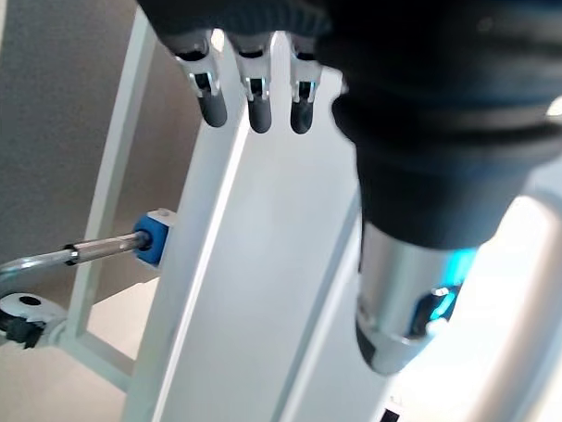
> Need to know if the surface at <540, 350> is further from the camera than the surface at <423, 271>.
yes
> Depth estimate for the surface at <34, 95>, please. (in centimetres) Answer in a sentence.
The depth is 47.5 centimetres.
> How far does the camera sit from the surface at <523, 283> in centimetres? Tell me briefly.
Close to 19.5 centimetres.
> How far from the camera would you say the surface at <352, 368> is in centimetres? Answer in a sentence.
The depth is 20.4 centimetres.
